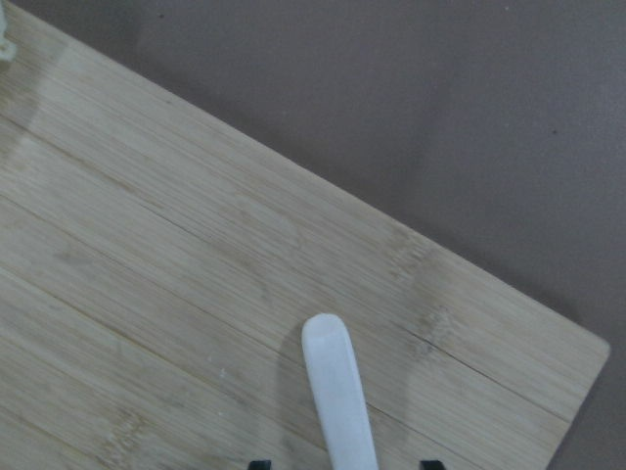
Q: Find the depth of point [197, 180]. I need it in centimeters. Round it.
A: 17 centimeters
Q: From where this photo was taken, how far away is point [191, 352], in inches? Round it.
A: 7 inches
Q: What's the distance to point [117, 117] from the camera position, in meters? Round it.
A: 0.17 meters
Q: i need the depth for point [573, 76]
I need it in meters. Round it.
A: 0.18 meters
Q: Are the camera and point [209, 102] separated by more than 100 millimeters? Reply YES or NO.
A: YES
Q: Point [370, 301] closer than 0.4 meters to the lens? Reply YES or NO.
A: YES
